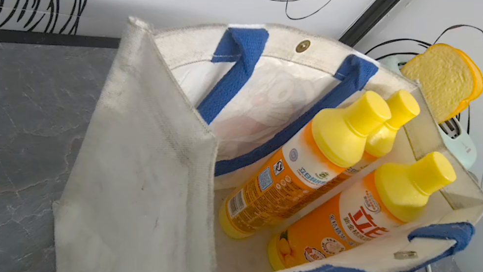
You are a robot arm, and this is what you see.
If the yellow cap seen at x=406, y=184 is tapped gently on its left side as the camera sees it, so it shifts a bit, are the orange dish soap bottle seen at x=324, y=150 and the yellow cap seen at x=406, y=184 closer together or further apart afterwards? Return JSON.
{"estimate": "further apart"}
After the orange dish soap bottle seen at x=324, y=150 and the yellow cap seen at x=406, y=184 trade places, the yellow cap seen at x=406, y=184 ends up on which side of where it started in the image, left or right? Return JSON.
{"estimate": "left"}
